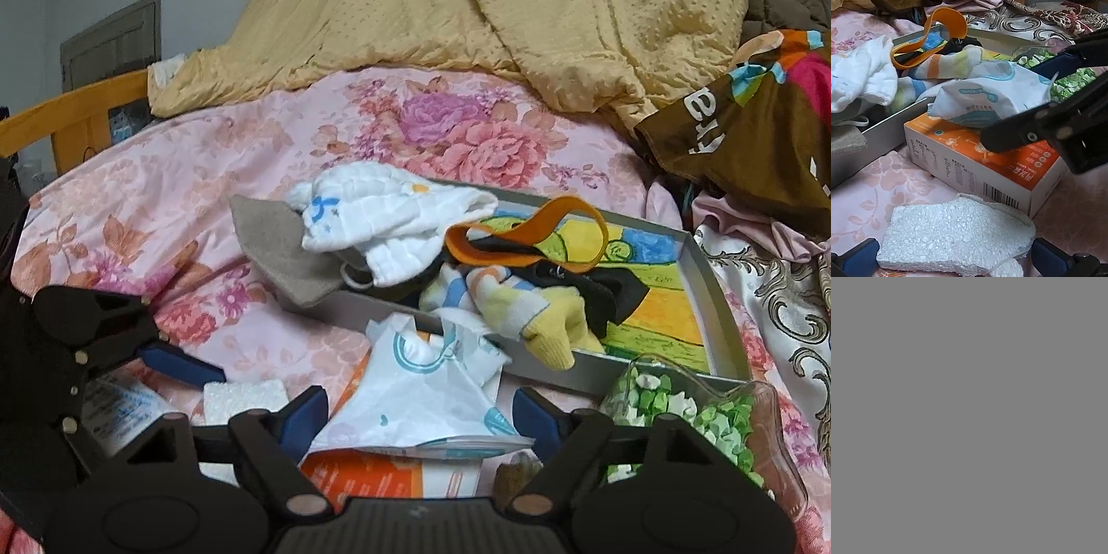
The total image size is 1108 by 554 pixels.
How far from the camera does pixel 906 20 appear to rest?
540mm

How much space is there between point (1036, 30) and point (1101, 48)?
307 mm

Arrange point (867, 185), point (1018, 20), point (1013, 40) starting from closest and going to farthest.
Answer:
point (867, 185)
point (1013, 40)
point (1018, 20)

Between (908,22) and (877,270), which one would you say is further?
(908,22)

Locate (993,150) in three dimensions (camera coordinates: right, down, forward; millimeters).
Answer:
(13, 6, 140)

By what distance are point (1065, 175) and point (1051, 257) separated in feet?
0.335

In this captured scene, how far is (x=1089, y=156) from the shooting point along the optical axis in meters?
0.086

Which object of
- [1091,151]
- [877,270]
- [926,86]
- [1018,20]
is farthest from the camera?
[1018,20]

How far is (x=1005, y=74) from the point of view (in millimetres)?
167

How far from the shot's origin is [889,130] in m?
0.210

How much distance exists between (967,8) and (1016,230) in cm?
51.3

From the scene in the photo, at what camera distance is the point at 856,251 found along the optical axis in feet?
0.348

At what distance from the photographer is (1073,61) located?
16.9 centimetres

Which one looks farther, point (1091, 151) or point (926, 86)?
point (926, 86)

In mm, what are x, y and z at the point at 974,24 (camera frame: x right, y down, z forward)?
(15, -254, 510)

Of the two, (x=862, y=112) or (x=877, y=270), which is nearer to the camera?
(x=877, y=270)

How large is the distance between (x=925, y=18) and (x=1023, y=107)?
48.3 centimetres

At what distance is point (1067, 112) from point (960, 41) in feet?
0.574

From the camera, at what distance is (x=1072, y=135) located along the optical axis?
0.085 metres

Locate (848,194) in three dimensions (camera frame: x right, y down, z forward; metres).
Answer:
(-0.099, 0.043, 0.182)

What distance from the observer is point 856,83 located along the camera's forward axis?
16.6 centimetres

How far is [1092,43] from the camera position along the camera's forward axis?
0.155 meters

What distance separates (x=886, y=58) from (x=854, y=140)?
9.6cm
